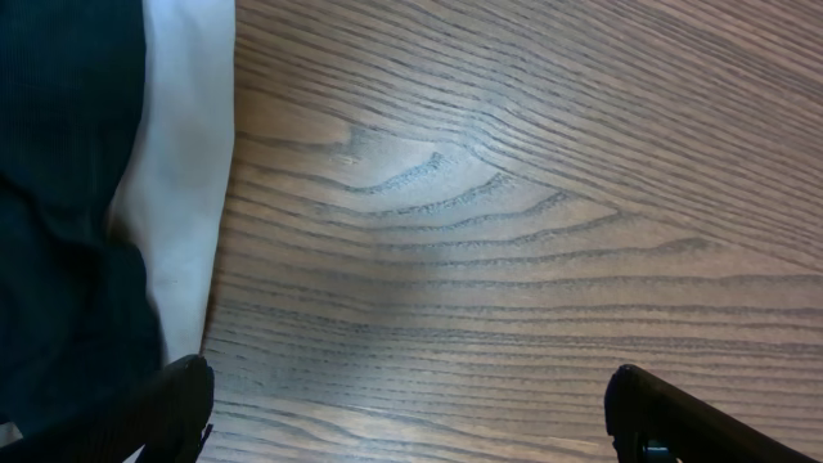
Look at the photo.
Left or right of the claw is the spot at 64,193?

Left

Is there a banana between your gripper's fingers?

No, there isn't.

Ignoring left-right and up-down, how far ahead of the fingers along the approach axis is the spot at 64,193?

4.6 centimetres

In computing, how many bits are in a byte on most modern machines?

Eight bits

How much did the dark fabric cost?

I can't tell its price from the photo.

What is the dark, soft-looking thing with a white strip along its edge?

A piece of fabric

